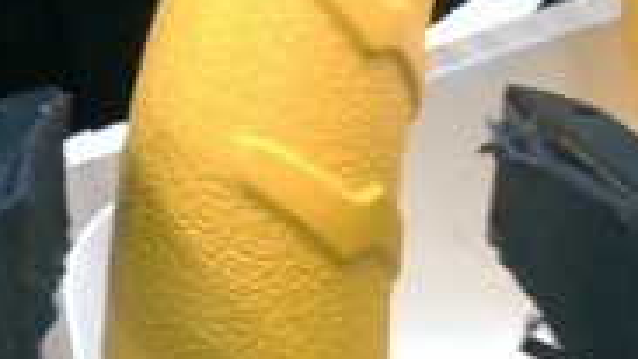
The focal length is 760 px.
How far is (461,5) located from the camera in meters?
1.51

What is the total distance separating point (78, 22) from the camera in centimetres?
124.2

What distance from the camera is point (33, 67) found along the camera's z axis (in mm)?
1246

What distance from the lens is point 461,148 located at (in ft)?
0.98

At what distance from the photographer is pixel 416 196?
30.5cm

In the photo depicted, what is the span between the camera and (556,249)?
0.312ft

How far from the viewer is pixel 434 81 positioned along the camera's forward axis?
0.28m

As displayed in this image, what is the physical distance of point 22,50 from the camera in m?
1.22
